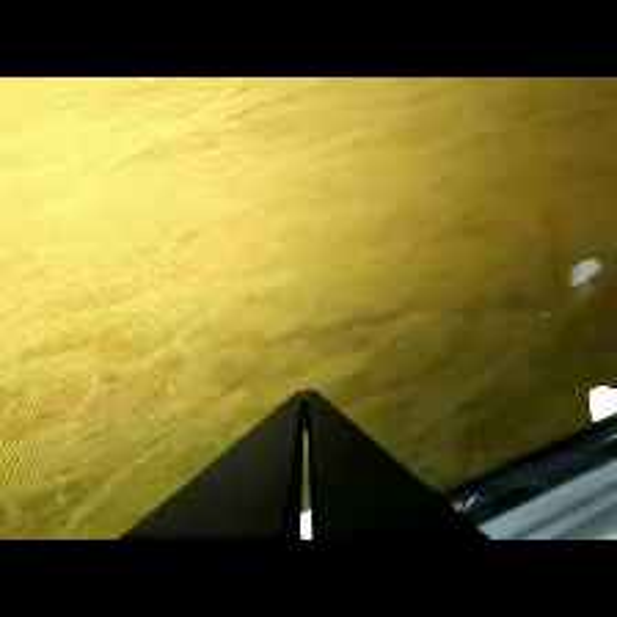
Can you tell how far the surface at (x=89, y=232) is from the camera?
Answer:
approximately 11.1 in
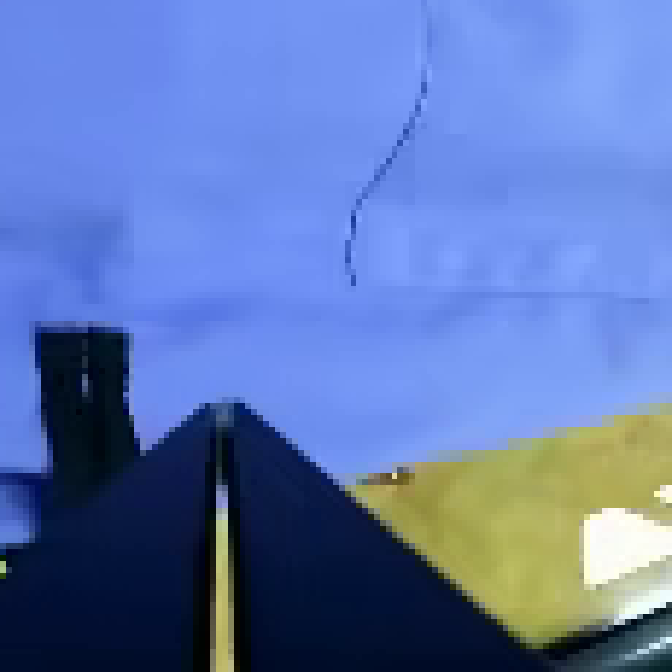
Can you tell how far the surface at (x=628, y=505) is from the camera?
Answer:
approximately 15.0 in
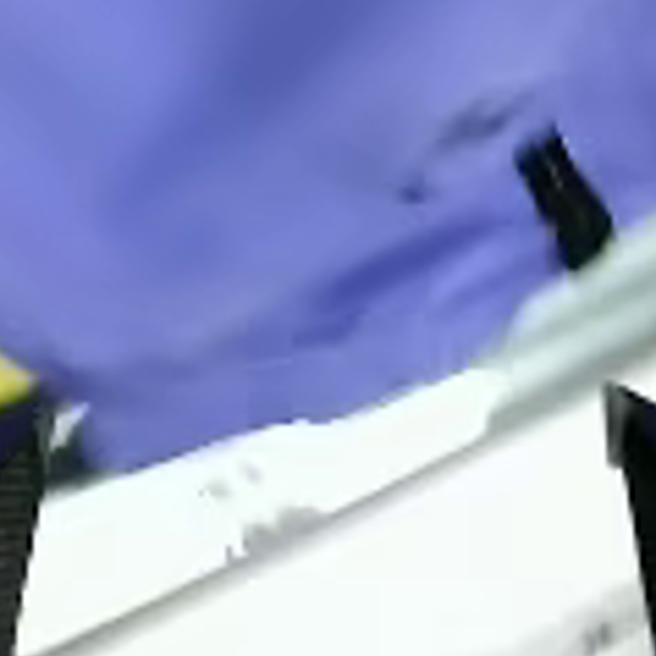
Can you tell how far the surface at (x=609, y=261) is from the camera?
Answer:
approximately 16.1 in
